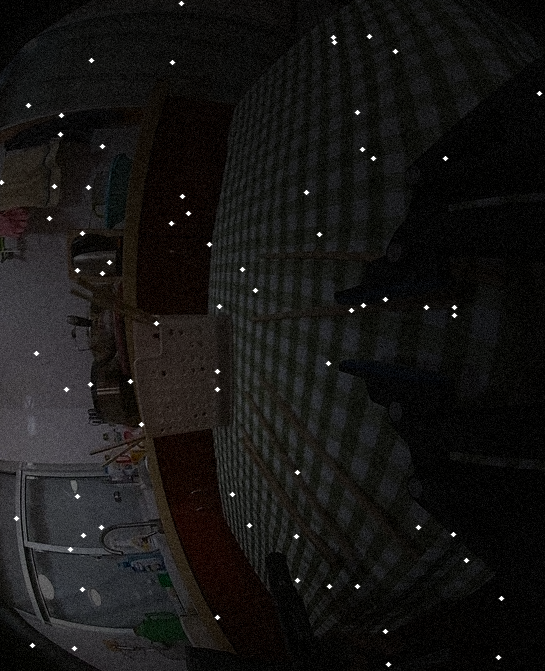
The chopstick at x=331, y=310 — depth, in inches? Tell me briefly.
The chopstick at x=331, y=310 sits 7 inches from the camera.
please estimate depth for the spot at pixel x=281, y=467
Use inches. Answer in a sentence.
Along the camera's viewing axis, the spot at pixel x=281, y=467 is 10 inches out.
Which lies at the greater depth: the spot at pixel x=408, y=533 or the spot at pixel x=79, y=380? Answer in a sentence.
Between the spot at pixel x=408, y=533 and the spot at pixel x=79, y=380, the one lying at greater depth is the spot at pixel x=79, y=380.
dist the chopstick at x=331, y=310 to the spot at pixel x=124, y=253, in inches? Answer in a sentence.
The real-world distance between the chopstick at x=331, y=310 and the spot at pixel x=124, y=253 is approximately 23 inches.
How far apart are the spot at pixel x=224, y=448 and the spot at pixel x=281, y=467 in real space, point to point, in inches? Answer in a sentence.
The Euclidean distance from the spot at pixel x=224, y=448 to the spot at pixel x=281, y=467 measures 10 inches.
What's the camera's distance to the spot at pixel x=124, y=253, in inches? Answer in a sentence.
The estimated depth of the spot at pixel x=124, y=253 from the camera is 21 inches.
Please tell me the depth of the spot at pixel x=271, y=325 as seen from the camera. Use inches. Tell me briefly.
The spot at pixel x=271, y=325 sits 10 inches from the camera.
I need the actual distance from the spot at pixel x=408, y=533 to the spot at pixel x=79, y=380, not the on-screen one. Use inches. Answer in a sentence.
The spot at pixel x=79, y=380 lies at a distance from the spot at pixel x=408, y=533 of about 69 inches.
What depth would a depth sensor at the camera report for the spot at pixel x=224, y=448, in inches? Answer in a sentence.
The distance between the lens and the spot at pixel x=224, y=448 is 18 inches.
